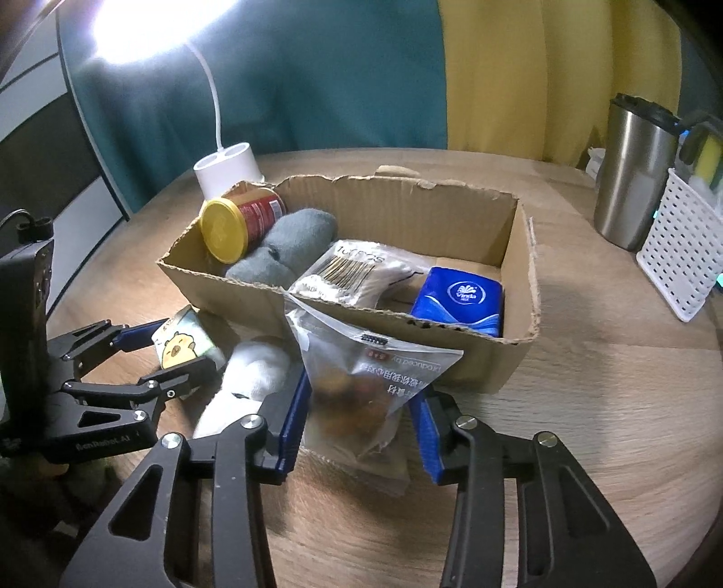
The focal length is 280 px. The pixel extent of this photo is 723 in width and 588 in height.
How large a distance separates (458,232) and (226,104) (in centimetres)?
51.0

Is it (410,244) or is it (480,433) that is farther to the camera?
(410,244)

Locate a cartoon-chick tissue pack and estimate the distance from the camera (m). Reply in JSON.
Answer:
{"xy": [180, 343], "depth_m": 0.161}

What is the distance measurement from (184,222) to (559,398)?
1.610ft

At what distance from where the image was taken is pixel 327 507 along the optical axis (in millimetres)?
120

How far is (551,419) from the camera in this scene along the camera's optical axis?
0.419ft

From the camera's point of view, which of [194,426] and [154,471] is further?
[194,426]

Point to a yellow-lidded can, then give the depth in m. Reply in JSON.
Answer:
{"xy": [225, 230], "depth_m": 0.204}

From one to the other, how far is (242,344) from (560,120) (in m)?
0.512

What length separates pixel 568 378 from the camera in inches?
5.56

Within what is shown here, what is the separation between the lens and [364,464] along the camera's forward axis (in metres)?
0.125

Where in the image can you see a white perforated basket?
(682, 253)

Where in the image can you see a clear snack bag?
(361, 385)

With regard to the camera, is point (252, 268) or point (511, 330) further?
point (252, 268)

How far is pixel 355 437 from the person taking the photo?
10.0cm

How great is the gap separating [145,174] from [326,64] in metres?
0.488

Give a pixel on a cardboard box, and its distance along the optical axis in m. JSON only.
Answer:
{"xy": [515, 353], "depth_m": 0.105}

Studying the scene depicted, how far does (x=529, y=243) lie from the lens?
0.132 meters

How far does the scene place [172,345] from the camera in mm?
162

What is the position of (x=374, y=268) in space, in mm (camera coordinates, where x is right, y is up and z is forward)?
(10, 18, 184)

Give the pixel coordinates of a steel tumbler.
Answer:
(633, 172)

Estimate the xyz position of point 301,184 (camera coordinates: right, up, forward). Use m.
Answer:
(-0.052, 0.097, 0.226)

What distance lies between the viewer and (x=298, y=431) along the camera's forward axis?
8.1 centimetres
